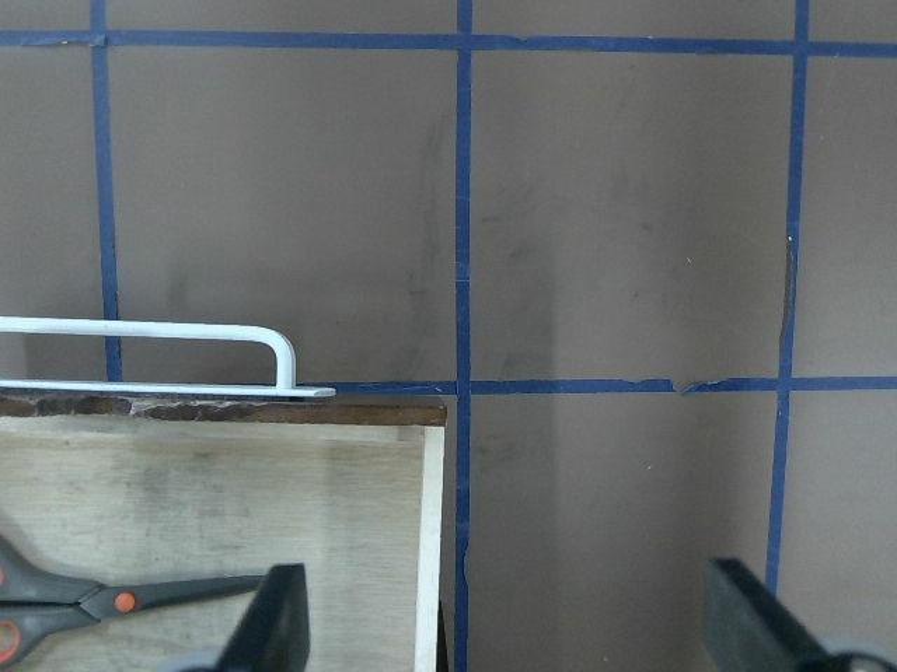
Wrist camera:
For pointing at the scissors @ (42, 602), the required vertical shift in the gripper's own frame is down.
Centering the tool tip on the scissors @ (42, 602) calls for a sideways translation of 0.227 m left.
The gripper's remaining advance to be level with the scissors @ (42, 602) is 0.171 m.
